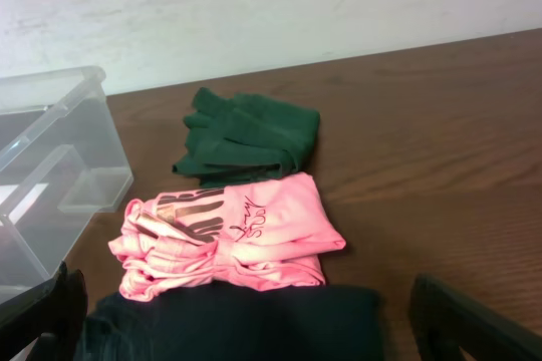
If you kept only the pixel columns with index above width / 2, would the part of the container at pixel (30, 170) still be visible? No.
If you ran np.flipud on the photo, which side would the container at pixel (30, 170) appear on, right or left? Left.
